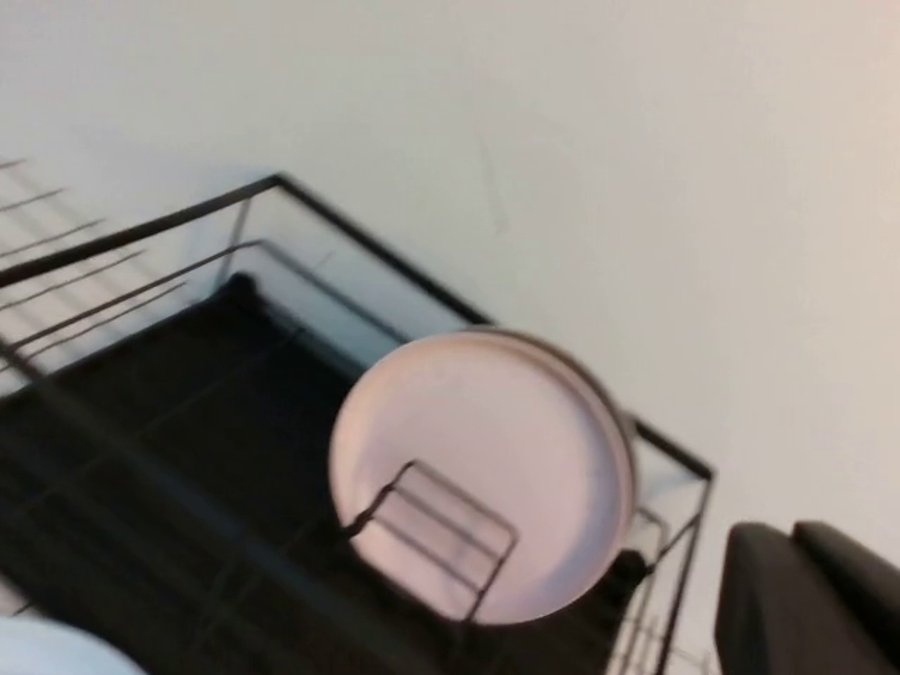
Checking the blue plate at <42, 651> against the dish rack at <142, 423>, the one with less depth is the blue plate.
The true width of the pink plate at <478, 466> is 7 inches.
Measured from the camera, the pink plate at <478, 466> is 20 inches away.
